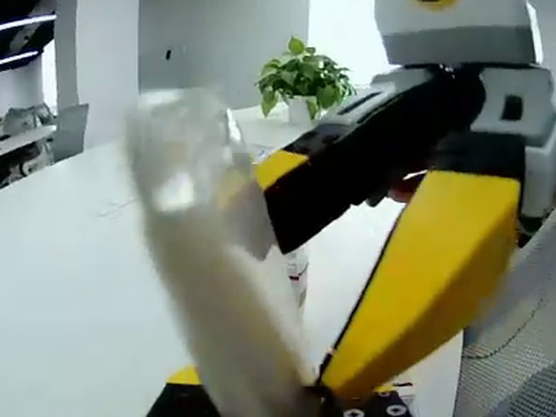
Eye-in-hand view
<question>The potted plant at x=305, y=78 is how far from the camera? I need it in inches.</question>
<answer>41 inches</answer>
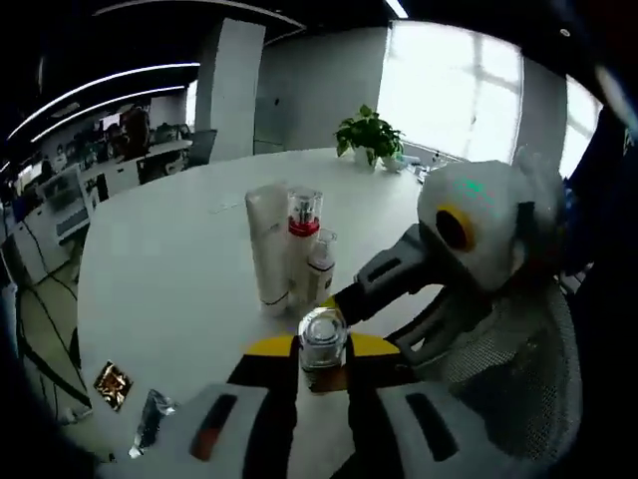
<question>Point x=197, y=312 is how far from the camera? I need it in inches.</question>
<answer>10 inches</answer>
